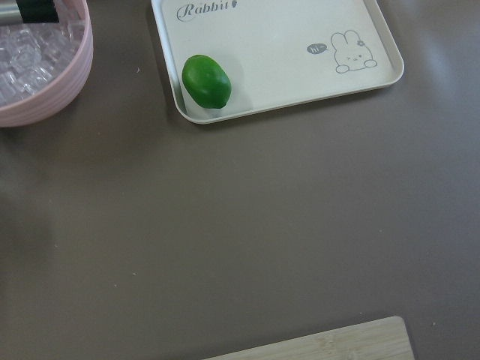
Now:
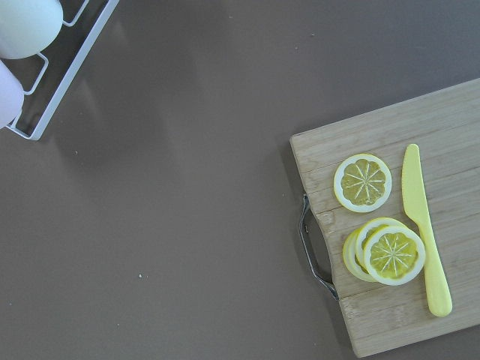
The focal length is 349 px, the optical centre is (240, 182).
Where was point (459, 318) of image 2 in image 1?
out of view
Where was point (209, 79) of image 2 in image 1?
[18, 310]
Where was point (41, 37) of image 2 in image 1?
out of view
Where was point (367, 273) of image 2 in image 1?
out of view
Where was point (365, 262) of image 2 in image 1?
out of view
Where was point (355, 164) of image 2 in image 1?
out of view
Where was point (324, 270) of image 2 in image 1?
out of view
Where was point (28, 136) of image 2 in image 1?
out of view
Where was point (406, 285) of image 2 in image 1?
out of view
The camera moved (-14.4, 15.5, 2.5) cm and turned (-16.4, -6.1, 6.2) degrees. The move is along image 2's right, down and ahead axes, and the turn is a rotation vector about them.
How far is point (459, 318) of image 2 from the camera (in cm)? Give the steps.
In image 1: out of view, so can't triangulate
Depth by eye: about 34.7 cm
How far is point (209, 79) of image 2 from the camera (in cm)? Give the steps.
In image 1: (18, 310)
Lens distortion: small
Corrected for the turn = (18, 310) rotated by (16.4, 6.1, -6.2) degrees = (87, 219)
Disparity in y = 219 - 79 = 140 px
Pixels from centre = 219 - 182 = 37 px
Depth = (focal length * move down - pixels from centre * move ahead) / disparity = (349 * 15.5 - 37 * 2.5) / 140 = (5409.5 - 92.5) / 140 = 5317 / 140 = 38.0 cm
